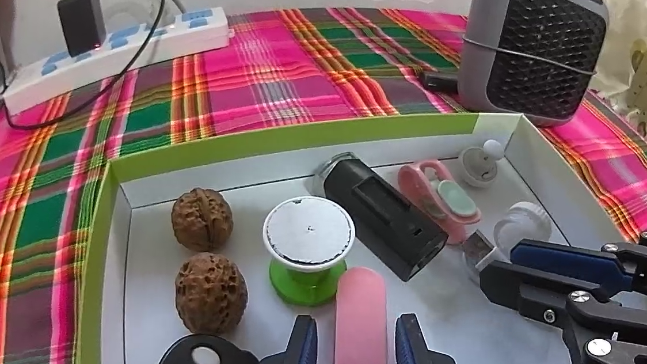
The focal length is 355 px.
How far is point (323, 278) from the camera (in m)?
0.143
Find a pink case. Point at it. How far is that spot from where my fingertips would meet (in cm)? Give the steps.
Where the fingertips would meet: pixel (354, 327), depth: about 13.1 cm
Pink case: pixel (360, 333), depth: about 10.7 cm
Ahead = object depth - fingertip depth = 10.7 - 13.1 = -2.4 cm
Right of the fingertips: about 0.2 cm
Down from the fingertips: about -0.4 cm
Straight-line distance = sqrt(ahead^2 + right^2 + down^2) = sqrt((-2.4)^2 + 0.2^2 + (-0.4)^2) = 2.4 cm
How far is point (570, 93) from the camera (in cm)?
22.8
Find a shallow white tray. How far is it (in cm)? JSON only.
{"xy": [534, 148], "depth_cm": 19.7}
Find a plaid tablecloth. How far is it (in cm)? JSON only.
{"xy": [269, 73], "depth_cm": 26.6}
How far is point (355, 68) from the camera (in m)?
0.285
